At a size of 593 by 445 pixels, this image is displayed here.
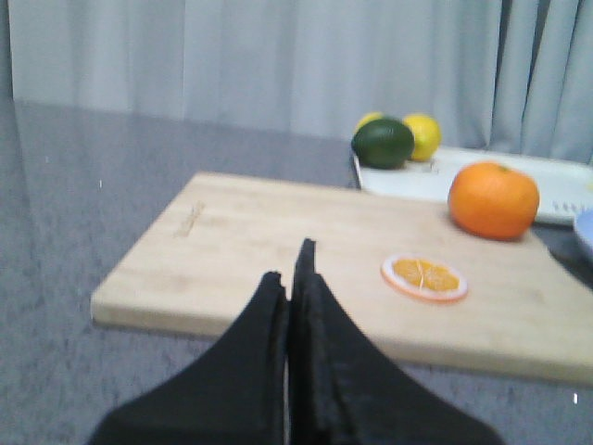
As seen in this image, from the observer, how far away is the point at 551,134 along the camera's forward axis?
2.555ft

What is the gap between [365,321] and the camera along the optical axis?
0.870 feet

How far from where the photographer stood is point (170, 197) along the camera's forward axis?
45.6 cm

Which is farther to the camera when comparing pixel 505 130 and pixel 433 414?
pixel 505 130

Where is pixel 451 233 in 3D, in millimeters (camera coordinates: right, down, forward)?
(136, 28, 403)

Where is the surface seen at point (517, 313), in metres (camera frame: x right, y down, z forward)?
(0.139, 0.071, 0.290)

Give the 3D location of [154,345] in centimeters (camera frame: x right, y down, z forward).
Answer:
(-7.8, 7.9, 25.1)

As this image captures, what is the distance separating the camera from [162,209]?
42.6 cm

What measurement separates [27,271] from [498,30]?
709 mm

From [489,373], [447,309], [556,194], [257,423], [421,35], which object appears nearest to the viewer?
[257,423]

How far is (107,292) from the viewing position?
0.868ft

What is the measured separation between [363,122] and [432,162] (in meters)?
0.122

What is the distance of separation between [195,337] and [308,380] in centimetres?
19.3

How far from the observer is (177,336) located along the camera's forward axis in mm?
261

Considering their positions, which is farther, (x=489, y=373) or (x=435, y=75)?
(x=435, y=75)

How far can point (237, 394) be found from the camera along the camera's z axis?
0.065 m

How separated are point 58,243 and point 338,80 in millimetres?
539

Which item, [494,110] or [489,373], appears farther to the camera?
[494,110]

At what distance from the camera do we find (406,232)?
1.292 ft

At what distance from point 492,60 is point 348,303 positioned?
1.948 ft

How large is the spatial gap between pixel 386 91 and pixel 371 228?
43.5 cm

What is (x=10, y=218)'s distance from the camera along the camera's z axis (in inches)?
14.84

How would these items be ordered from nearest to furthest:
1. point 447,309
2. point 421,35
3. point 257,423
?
1. point 257,423
2. point 447,309
3. point 421,35
